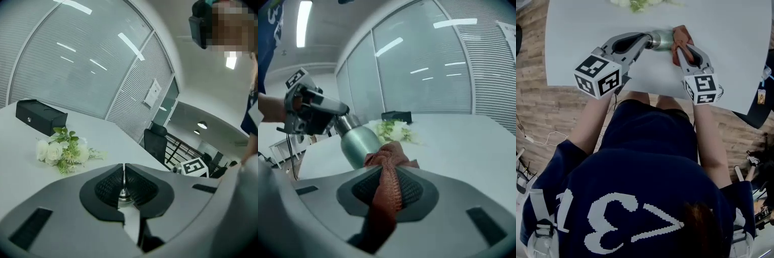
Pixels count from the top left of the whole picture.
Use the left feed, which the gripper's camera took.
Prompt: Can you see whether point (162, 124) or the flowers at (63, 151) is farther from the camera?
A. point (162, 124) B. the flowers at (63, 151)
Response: A.

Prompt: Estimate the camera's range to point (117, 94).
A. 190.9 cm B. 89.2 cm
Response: B.

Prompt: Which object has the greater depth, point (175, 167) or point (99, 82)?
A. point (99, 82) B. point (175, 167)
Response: A.

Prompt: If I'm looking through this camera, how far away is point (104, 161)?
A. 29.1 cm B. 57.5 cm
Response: A.

